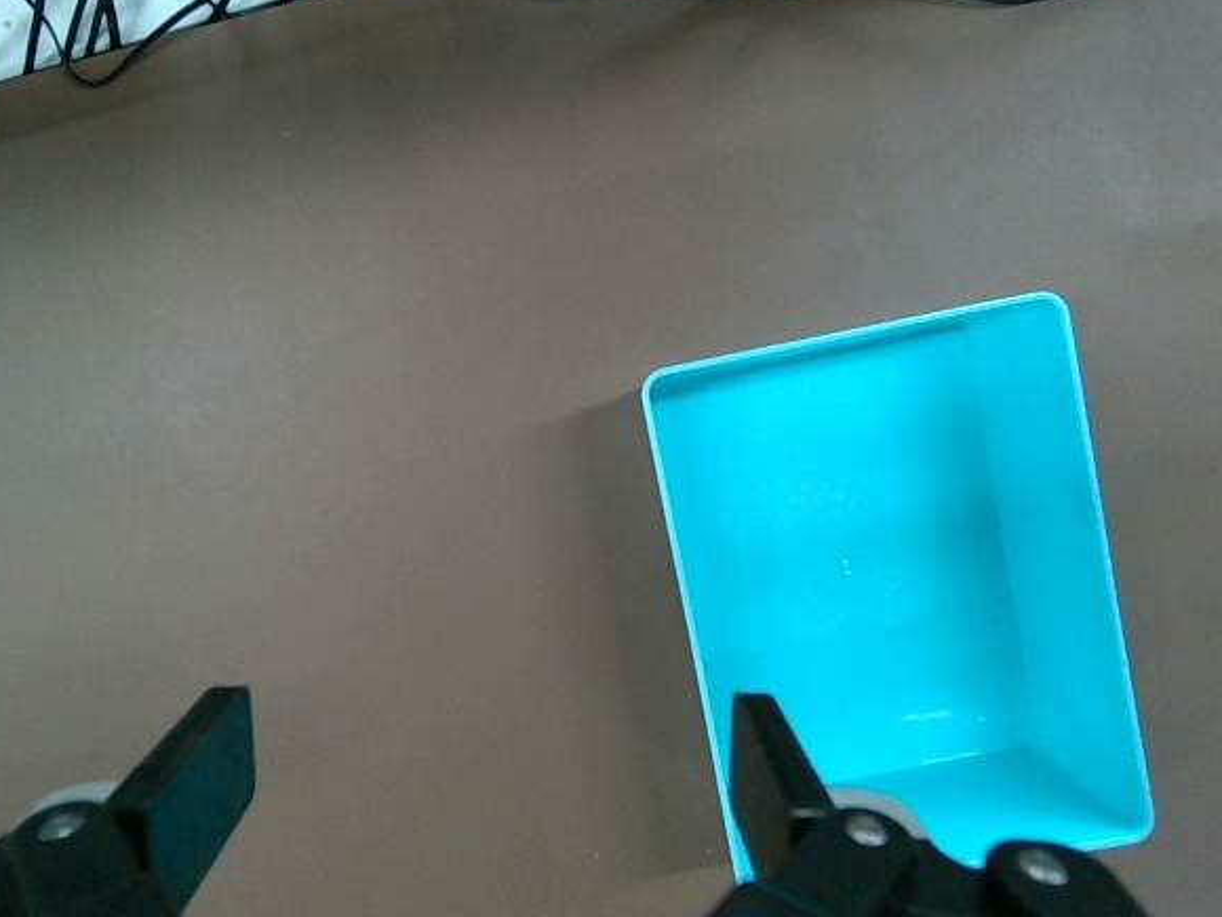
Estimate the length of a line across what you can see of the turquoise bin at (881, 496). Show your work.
Actual size ~ 25.4 cm
Opposite edges: (689, 635), (1109, 564)
Size in pixels = sqrt((1109 - 689)**2 + (635 - 564)**2) = 426 px
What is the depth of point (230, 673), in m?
0.578
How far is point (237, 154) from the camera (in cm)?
56.7
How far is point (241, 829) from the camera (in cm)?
58.1
